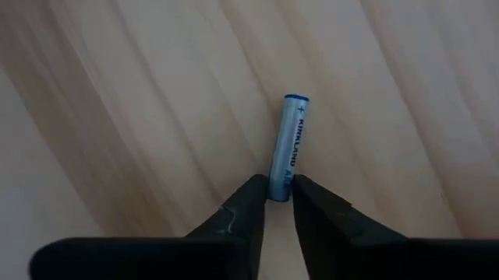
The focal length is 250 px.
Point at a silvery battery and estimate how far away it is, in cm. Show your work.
Pixel: (288, 144)
Edges: (276, 201), (297, 95)
Apparent span = sqrt((297 - 276)^2 + (201 - 95)^2) = 108 px
Actual span: about 4.2 cm
Distance from the camera = focal length * actual span / apparent span = 250 * 4.2 / 108 = 9.7 cm
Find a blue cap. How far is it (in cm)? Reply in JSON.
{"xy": [296, 96], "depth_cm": 9.7}
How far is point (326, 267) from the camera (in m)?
0.067
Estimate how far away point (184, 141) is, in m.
0.103
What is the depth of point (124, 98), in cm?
10.1
